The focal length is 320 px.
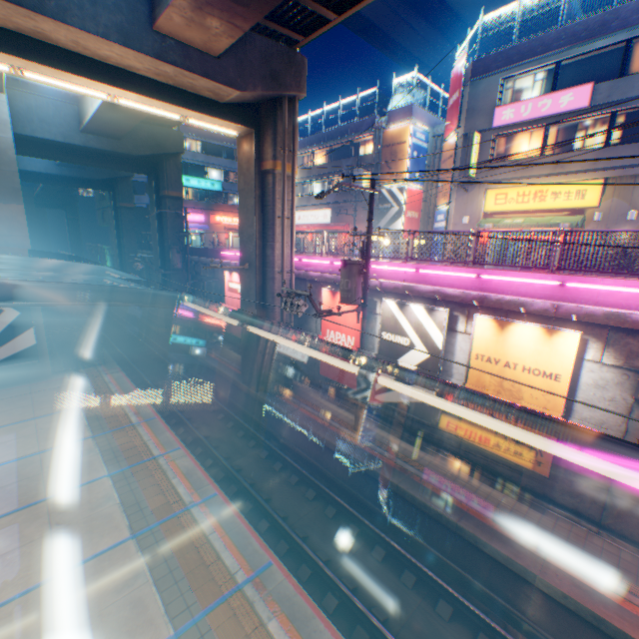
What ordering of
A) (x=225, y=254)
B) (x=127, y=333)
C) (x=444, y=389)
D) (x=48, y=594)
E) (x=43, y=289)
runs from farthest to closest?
(x=127, y=333) > (x=225, y=254) > (x=48, y=594) > (x=43, y=289) > (x=444, y=389)

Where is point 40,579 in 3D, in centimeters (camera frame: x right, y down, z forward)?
(-635, 592, 727)

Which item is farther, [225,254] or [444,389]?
[225,254]

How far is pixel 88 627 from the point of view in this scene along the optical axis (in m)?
6.41

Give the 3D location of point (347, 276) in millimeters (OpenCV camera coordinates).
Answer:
(1004, -1532, 11273)

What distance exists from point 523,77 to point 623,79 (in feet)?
16.1

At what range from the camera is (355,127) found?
2964 cm

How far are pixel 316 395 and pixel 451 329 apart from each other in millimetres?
8006

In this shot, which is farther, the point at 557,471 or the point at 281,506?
the point at 281,506

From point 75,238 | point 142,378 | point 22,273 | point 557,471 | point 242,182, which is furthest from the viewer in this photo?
point 75,238

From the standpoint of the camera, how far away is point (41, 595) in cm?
695

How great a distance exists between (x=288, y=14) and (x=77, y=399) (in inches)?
730

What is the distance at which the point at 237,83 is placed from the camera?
38.3ft

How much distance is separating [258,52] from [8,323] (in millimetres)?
16850

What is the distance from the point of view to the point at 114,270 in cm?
1063

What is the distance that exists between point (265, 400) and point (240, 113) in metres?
13.1

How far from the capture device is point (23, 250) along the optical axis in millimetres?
14945

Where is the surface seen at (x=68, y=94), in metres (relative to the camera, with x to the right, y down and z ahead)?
(-14.31, -12.83, 18.20)

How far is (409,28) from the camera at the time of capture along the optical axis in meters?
33.9

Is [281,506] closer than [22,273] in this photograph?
Yes

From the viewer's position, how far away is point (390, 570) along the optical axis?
356 inches

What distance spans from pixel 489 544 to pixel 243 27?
53.6 feet

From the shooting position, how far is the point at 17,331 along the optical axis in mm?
15883
